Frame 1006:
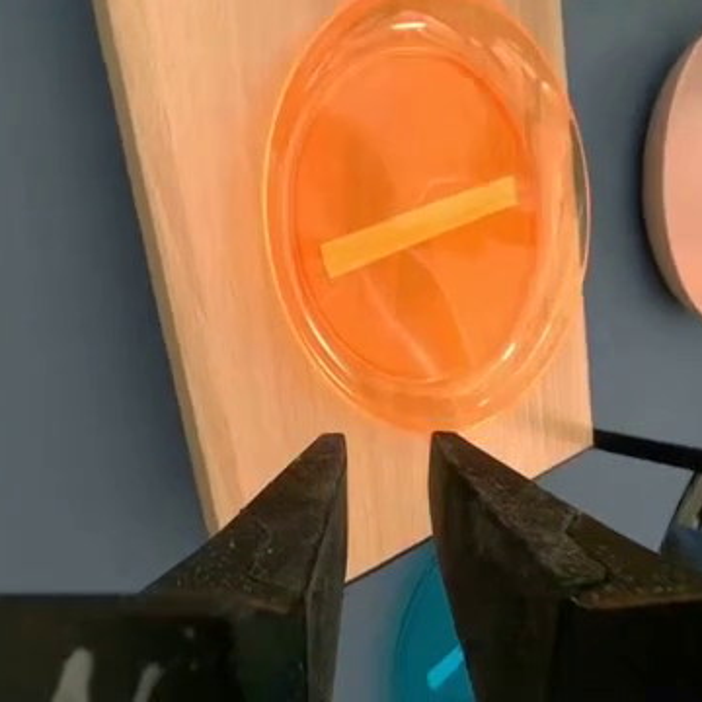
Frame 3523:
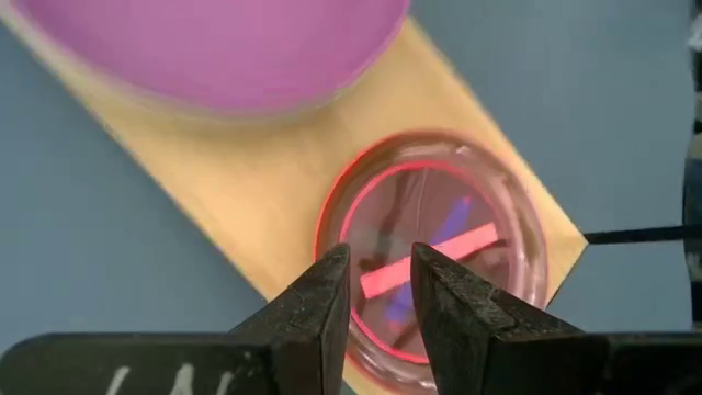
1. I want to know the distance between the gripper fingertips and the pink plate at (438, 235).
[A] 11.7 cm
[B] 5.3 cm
A
